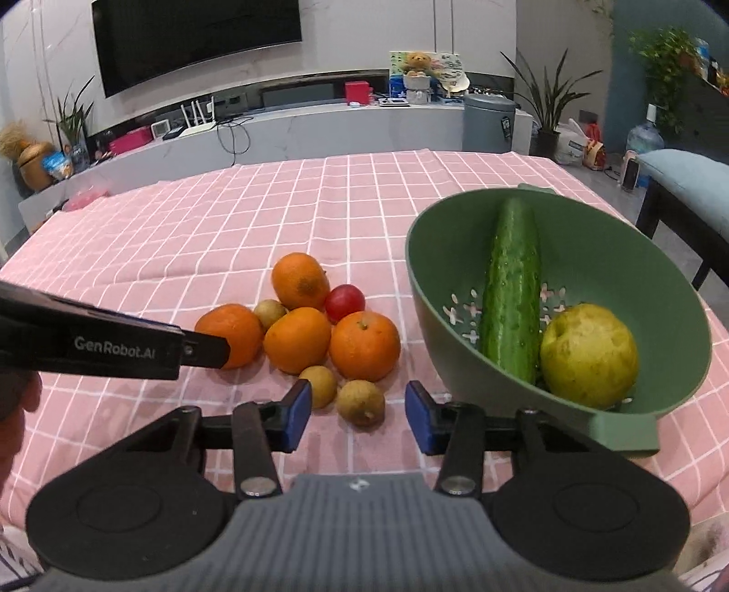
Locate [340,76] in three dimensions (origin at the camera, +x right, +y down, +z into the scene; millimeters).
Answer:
(-126, -1253, 1559)

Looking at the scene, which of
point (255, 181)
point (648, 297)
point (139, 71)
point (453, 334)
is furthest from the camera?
point (139, 71)

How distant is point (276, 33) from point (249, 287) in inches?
67.21

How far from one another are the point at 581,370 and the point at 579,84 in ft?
7.635

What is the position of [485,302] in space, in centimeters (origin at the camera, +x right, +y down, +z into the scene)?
(7.6, -0.2, 20.2)

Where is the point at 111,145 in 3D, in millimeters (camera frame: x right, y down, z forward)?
(-1581, -999, 1515)

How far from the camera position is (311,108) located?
1578 mm

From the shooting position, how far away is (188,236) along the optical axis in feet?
1.239

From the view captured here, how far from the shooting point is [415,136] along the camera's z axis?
1560 millimetres

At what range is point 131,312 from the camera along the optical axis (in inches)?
10.85

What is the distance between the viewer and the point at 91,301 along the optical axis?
29.2 cm

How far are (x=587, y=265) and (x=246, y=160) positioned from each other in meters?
1.728

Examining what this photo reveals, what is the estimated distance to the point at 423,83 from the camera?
148.5 cm

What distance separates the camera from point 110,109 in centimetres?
142.3

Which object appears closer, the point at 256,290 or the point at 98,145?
the point at 256,290

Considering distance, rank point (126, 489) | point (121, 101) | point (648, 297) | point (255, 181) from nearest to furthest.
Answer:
point (126, 489), point (648, 297), point (255, 181), point (121, 101)

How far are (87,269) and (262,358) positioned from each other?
33.7 centimetres

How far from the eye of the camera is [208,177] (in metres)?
0.545

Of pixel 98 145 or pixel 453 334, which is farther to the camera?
pixel 98 145

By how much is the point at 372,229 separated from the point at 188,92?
6.281 feet

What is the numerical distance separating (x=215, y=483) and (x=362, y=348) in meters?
0.119

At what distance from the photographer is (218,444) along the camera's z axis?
3.39 inches

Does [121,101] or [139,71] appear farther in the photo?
[121,101]
